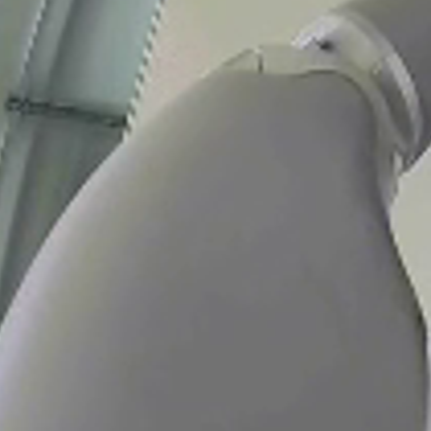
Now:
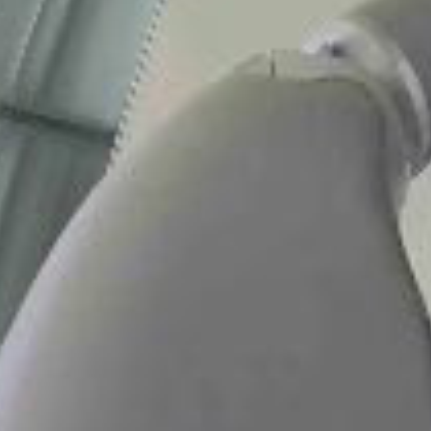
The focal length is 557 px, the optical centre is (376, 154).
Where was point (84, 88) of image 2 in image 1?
[93, 74]
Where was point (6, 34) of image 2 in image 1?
[13, 26]
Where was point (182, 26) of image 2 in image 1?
[190, 2]
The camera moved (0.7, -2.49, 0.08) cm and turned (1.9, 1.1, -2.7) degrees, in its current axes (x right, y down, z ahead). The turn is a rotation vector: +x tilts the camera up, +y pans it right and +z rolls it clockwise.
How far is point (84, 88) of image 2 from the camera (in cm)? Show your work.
Match in image 1: (93, 74)
Lens distortion: too large to triangulate
Depth by eye ≈ 153.0 cm
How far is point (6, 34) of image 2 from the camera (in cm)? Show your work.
Match in image 1: (13, 26)
Lens distortion: too large to triangulate
Depth by eye ≈ 149.4 cm
